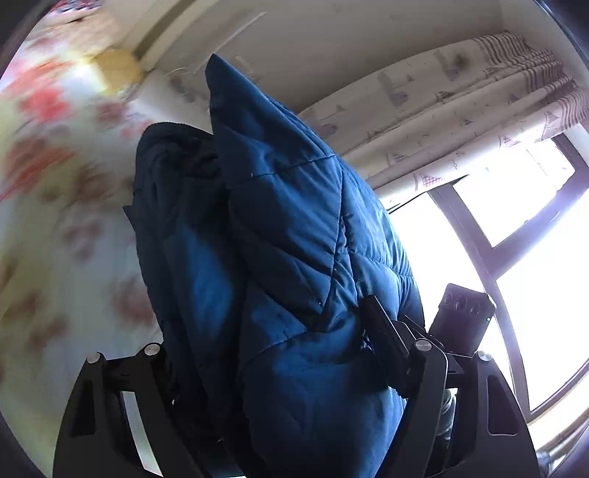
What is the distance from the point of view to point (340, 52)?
77.9 cm

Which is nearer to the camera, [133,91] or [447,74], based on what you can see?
[133,91]

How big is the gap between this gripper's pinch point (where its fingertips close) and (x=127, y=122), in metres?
0.31

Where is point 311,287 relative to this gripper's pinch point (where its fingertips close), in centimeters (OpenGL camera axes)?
(0.6, 1.9, 5.0)

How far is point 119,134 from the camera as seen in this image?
0.642 feet

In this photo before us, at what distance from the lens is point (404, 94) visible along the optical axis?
0.72 meters

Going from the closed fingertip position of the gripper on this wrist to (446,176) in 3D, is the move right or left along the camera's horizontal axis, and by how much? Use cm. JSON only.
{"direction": "right", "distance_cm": 46.6}

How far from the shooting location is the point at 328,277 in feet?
0.28

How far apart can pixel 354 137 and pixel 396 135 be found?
0.16 m

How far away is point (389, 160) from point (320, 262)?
664mm

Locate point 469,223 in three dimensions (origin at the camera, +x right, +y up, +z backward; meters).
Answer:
(0.801, 0.091, -0.831)

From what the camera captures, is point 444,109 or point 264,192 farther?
point 444,109

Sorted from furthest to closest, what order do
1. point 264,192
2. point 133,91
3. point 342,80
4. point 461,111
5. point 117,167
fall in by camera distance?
point 342,80 > point 461,111 > point 133,91 > point 117,167 > point 264,192

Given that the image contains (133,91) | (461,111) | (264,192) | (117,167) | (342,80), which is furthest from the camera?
(342,80)

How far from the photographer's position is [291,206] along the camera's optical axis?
83mm

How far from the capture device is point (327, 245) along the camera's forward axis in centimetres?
8.9

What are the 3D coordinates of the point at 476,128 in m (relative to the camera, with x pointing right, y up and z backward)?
(0.600, 0.381, -0.506)

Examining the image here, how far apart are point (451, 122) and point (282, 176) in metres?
0.81

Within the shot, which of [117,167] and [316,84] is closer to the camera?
[117,167]

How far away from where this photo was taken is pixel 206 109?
0.78 meters

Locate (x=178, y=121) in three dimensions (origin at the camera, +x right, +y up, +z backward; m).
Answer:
(-0.369, 0.382, -0.574)

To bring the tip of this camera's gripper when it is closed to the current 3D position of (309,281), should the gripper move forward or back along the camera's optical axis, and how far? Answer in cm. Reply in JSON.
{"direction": "back", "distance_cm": 5.0}

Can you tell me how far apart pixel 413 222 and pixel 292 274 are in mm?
1105

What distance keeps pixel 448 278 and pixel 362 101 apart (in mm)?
853

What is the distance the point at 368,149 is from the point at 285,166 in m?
0.74

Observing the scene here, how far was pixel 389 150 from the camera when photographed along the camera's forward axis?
2.129 feet

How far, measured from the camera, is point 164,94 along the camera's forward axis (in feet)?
1.85
